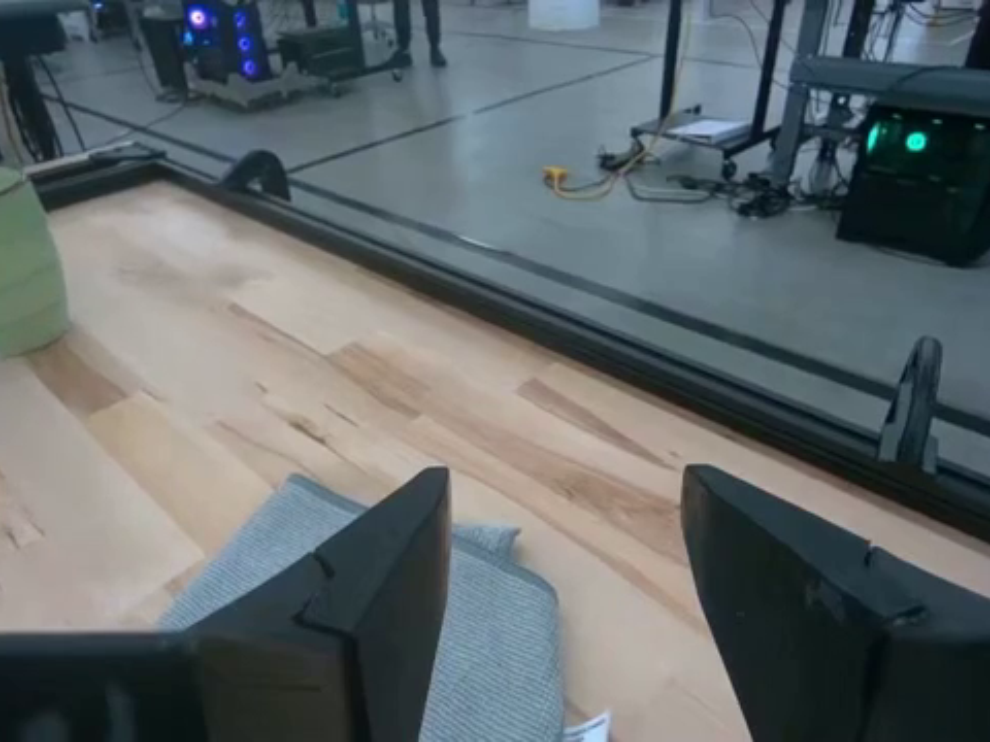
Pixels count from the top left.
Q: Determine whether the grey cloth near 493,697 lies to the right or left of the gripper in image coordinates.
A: left
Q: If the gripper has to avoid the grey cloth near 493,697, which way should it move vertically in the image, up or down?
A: up
